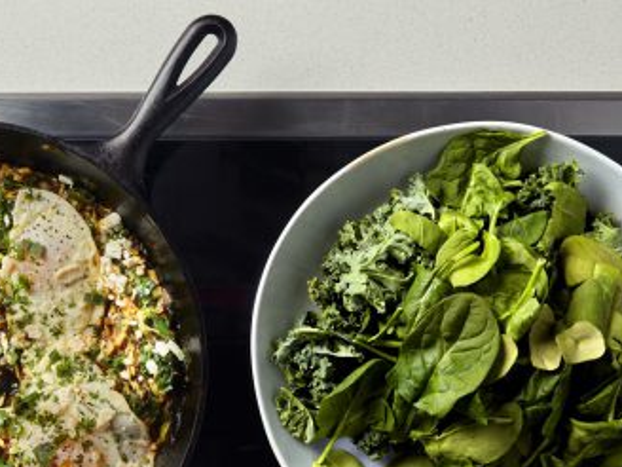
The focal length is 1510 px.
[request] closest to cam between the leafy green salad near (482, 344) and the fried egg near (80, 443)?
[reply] leafy green salad
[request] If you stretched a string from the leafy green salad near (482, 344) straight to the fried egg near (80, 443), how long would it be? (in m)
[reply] 0.264
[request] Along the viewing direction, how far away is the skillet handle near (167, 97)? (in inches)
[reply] 34.4
